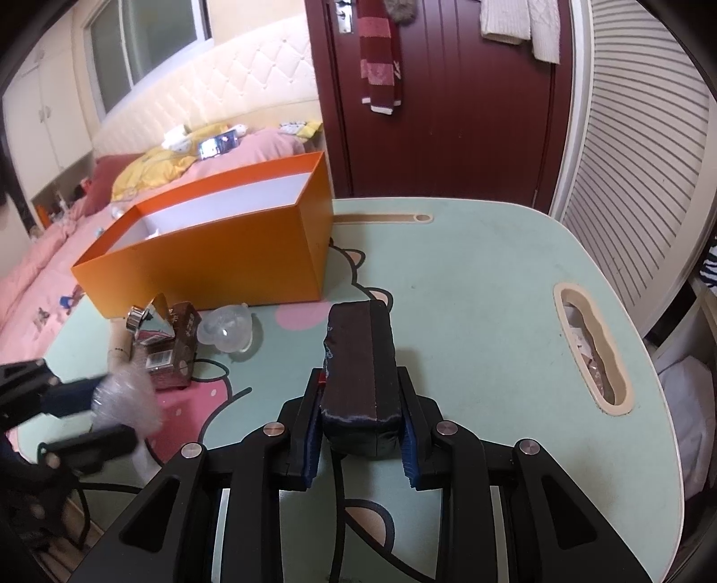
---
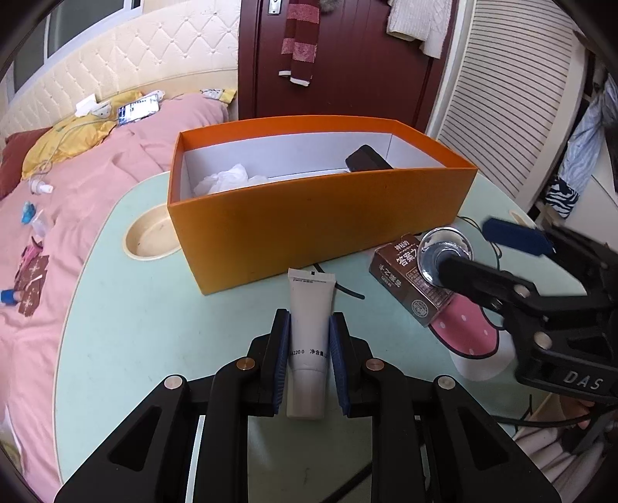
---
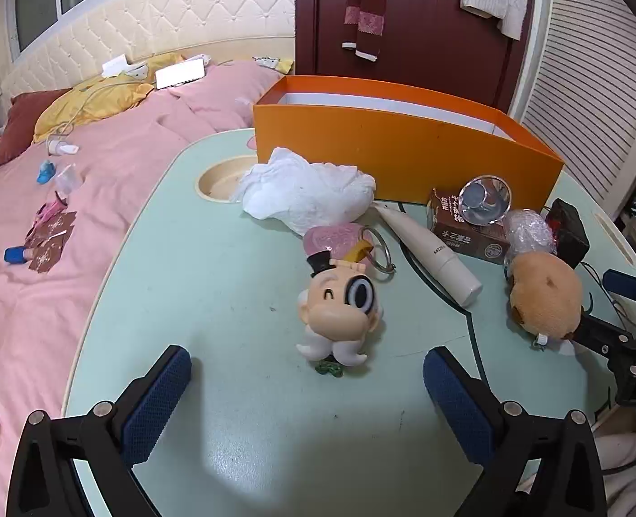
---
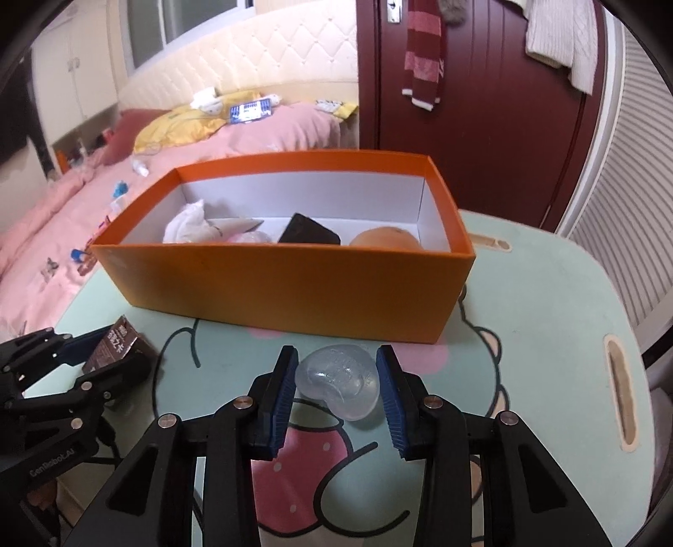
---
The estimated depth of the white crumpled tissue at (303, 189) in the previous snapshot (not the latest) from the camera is 15.3 cm.
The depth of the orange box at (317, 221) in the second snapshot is 13.1 cm.
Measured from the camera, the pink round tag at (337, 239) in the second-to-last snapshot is 14.4 cm away.
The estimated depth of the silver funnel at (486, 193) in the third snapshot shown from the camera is 14.2 cm.
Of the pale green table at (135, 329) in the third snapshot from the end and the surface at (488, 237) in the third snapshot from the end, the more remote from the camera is the surface at (488, 237) in the third snapshot from the end.
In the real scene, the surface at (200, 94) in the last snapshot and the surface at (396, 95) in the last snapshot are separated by 83.1 cm, point to point.
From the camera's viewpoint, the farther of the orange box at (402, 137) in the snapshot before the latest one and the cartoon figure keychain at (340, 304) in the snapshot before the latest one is the orange box.
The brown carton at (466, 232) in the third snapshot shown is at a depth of 14.9 cm.
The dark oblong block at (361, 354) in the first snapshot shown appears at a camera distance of 10.0 cm.
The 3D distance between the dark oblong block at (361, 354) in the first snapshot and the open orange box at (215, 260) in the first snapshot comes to 11.0 cm.
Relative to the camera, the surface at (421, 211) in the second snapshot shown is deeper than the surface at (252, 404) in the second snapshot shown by 10.0 cm.
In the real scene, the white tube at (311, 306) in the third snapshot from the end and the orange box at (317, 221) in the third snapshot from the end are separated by 4.6 cm, point to point.
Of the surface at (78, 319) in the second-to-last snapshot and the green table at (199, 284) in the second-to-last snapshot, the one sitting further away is the surface at (78, 319) in the second-to-last snapshot.
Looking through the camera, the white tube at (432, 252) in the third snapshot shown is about 13.9 cm away.
